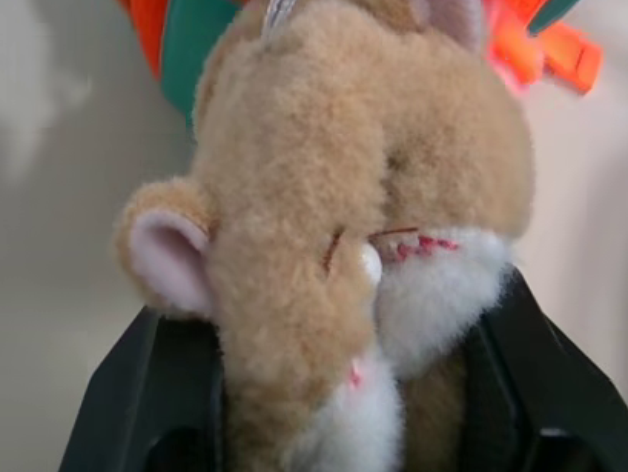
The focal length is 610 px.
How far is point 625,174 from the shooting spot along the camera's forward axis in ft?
0.80

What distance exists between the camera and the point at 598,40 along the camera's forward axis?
26.3 centimetres

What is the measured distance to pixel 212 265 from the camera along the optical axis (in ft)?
0.22

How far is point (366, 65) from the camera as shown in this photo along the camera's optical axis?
0.236 feet

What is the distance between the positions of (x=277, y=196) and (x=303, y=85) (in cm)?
1.4

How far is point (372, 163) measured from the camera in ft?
0.23

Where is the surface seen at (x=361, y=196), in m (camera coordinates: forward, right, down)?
(0.068, 0.005, -0.004)

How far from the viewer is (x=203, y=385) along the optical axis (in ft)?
0.20

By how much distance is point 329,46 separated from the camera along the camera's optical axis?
72mm

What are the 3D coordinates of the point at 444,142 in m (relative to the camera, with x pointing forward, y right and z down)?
(0.072, 0.015, -0.011)

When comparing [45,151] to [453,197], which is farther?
[45,151]

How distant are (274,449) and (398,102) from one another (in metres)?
0.04

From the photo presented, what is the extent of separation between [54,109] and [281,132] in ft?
0.57

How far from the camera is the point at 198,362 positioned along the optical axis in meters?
0.06

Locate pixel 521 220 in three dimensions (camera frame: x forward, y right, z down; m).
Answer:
(0.074, 0.025, -0.002)

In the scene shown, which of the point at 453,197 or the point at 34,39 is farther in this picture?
the point at 34,39

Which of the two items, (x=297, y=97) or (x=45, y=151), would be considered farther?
(x=45, y=151)

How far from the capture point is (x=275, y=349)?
0.209 feet
